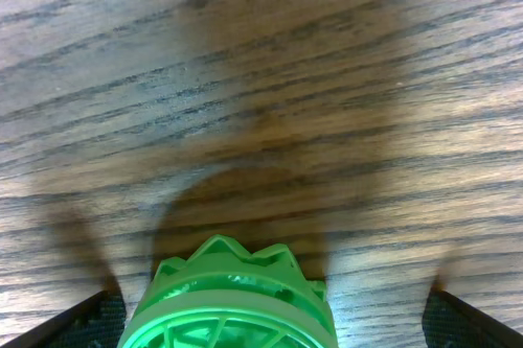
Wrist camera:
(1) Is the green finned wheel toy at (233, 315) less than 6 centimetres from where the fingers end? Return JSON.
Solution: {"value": true}
